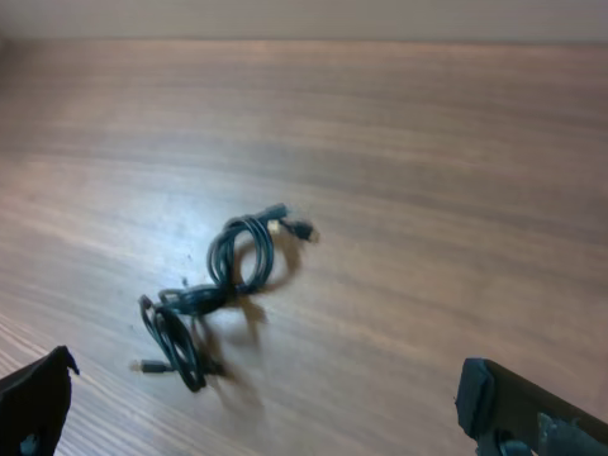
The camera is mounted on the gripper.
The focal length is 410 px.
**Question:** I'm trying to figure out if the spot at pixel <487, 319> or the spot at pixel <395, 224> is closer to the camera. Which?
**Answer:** the spot at pixel <487, 319>

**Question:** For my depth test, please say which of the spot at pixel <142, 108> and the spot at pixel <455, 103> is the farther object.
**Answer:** the spot at pixel <142, 108>

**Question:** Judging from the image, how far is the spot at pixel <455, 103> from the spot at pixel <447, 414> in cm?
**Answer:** 33.0 centimetres

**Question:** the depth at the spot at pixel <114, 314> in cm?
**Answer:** 47.2 centimetres

